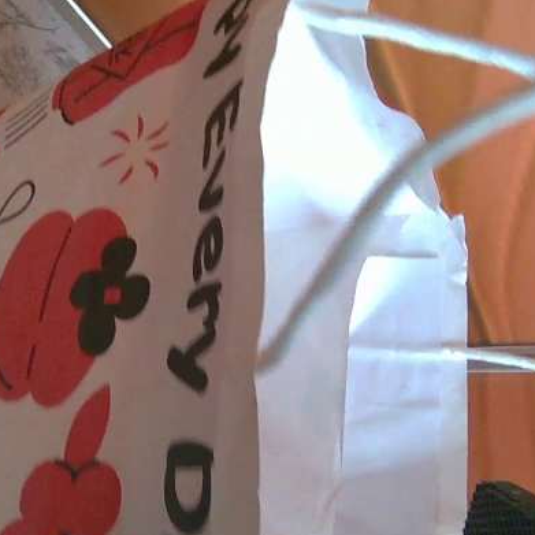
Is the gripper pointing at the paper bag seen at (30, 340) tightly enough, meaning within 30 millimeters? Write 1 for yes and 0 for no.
0
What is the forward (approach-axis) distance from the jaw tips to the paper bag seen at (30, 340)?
~0.051 meters.
